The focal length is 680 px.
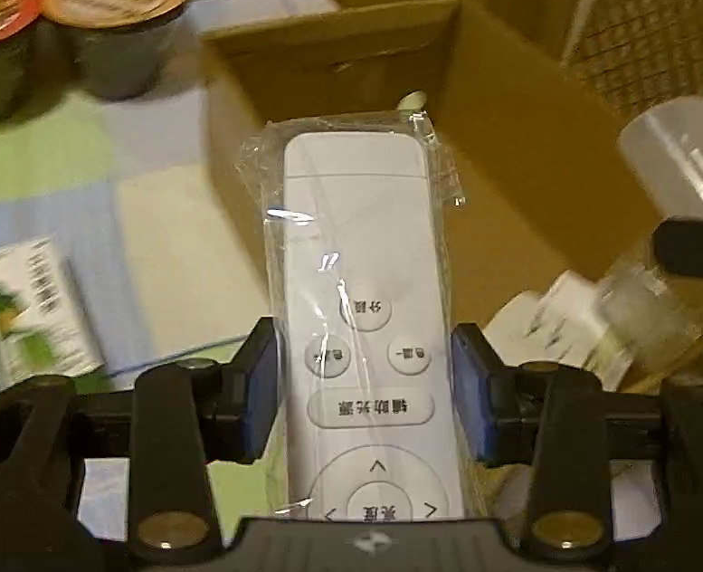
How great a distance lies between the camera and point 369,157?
17.5 centimetres

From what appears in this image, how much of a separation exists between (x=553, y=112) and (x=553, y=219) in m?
0.08

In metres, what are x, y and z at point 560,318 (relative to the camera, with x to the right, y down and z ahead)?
(0.114, 0.020, 0.360)

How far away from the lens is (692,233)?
185mm

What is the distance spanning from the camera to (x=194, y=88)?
1.929ft

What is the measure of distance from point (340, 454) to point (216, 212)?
366 millimetres

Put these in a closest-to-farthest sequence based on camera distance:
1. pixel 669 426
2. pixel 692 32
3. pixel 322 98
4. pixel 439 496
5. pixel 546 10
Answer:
pixel 669 426 < pixel 439 496 < pixel 322 98 < pixel 692 32 < pixel 546 10

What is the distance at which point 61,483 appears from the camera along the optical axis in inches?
3.18

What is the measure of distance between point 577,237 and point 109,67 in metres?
0.40

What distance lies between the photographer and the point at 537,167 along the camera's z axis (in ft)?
1.56

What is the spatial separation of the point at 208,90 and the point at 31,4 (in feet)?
0.73

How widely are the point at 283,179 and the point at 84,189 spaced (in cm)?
36.3

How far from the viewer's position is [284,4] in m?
0.72

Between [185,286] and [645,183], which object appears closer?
[645,183]

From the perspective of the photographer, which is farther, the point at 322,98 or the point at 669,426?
the point at 322,98

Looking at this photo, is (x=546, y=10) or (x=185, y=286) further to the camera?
(x=546, y=10)

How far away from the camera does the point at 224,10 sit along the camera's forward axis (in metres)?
0.69

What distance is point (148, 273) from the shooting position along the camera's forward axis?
1.441ft

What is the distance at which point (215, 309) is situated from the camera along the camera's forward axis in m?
0.43

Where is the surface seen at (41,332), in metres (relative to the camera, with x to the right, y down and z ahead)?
(-0.177, 0.032, 0.360)

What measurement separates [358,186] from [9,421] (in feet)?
0.35

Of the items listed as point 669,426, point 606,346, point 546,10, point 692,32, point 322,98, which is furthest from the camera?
point 546,10

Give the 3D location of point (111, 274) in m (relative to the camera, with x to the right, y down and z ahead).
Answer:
(-0.160, -0.004, 0.434)
